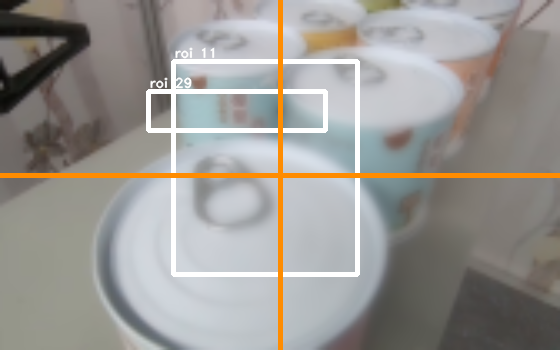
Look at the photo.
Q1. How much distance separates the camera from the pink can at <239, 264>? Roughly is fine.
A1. 9 centimeters

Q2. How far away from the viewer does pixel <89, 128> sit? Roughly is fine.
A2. 79 centimeters

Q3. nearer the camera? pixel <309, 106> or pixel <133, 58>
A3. pixel <309, 106>

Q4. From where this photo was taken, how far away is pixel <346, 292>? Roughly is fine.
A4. 9 centimeters

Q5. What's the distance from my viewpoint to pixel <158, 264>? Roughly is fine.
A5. 9 centimeters

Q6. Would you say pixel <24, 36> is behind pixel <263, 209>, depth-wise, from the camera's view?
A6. yes

